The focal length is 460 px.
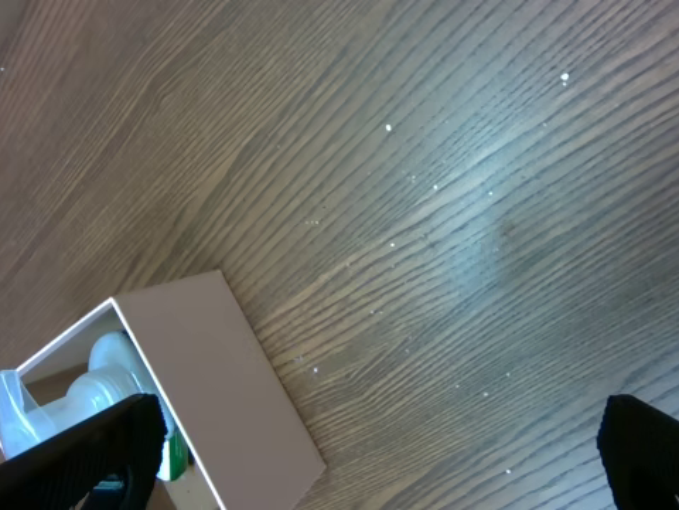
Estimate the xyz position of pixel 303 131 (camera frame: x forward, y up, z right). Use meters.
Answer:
(0.343, 0.092, -0.026)

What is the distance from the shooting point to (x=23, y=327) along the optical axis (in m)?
0.52

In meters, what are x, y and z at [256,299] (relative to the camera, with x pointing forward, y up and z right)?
(0.382, -0.036, -0.067)

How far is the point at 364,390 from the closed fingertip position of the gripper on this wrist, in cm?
26.5

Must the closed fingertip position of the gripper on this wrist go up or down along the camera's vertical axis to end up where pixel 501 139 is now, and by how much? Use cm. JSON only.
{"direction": "up", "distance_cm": 10.8}

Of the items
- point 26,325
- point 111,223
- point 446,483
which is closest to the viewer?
point 446,483

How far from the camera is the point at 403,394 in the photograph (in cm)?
33.7

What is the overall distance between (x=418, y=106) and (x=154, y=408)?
0.854ft

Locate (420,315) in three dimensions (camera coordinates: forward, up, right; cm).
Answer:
(32.3, -4.3, 5.8)

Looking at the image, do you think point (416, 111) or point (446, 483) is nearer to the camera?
point (416, 111)

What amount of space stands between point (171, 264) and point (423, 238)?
0.23 meters

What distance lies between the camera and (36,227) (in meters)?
0.49

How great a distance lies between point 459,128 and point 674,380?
0.20m

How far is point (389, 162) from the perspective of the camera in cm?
31.8

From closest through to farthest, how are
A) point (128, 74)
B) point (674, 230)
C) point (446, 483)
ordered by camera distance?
point (674, 230) < point (446, 483) < point (128, 74)

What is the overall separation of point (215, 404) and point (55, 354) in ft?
0.49

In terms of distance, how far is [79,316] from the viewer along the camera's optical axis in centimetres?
48.0

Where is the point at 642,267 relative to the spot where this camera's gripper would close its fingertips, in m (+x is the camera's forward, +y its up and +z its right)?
(0.164, 0.027, 0.174)

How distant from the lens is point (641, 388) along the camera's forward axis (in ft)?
0.88

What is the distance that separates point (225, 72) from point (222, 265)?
15.4 cm

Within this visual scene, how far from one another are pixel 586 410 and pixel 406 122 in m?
0.22

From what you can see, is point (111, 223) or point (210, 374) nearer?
point (210, 374)

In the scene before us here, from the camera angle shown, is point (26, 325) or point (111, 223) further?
point (26, 325)

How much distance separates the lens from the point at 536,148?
27.6 centimetres

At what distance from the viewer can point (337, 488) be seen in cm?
37.4

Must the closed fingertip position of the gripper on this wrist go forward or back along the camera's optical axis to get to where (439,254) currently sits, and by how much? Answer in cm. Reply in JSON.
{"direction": "forward", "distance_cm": 21.7}

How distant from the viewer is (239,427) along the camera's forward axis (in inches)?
12.97
